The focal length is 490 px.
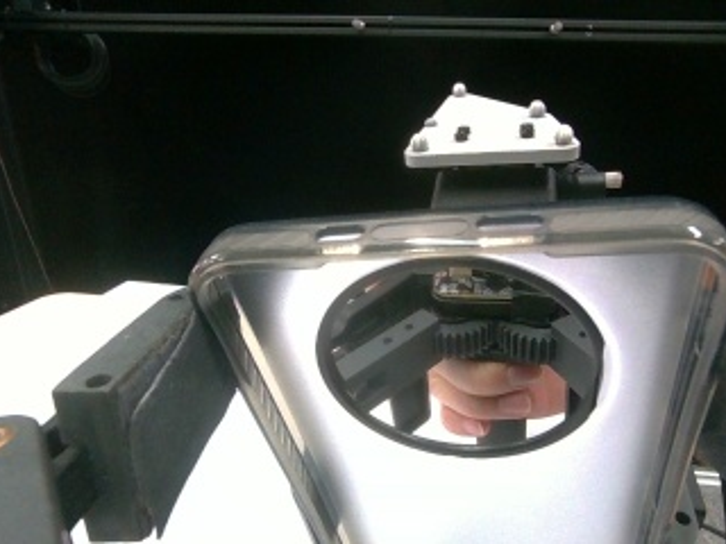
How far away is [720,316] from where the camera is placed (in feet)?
0.216

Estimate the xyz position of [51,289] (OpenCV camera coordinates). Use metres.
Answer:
(-0.879, 0.048, 1.441)

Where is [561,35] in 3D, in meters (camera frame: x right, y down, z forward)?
(0.385, -0.461, 0.927)

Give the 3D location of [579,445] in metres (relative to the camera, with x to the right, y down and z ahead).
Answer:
(0.036, 0.029, 0.079)

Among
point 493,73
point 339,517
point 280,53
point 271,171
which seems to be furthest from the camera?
point 271,171

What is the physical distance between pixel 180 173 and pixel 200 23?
0.394 meters

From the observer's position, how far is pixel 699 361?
0.069 m

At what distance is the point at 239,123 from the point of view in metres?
1.266

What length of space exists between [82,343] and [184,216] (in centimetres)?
100.6

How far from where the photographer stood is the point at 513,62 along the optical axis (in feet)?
3.348

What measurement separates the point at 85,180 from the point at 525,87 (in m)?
1.196

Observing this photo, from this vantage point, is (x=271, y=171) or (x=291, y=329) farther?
(x=271, y=171)

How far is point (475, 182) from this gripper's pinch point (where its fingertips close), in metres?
0.077

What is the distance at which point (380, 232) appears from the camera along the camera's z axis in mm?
76

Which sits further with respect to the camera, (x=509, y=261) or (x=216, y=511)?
(x=216, y=511)

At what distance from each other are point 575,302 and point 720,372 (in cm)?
2.6

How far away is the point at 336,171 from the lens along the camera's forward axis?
1242 millimetres

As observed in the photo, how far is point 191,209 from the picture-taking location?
4.553 feet

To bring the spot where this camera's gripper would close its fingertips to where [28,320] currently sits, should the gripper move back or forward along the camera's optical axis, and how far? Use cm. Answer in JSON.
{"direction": "forward", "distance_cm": 42.4}

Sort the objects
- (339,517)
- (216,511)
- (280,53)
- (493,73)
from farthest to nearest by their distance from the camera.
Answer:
(280,53) → (493,73) → (216,511) → (339,517)

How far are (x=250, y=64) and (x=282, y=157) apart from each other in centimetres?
22.9

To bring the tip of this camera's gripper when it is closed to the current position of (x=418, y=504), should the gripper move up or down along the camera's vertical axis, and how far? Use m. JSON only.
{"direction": "down", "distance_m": 0.035}

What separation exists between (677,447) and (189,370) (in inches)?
3.06

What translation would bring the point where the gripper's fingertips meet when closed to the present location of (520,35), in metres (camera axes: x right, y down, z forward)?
(0.298, -0.481, 0.846)

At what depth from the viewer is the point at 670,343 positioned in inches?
2.72

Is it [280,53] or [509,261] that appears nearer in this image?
[509,261]

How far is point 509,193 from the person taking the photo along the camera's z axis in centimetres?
17.0
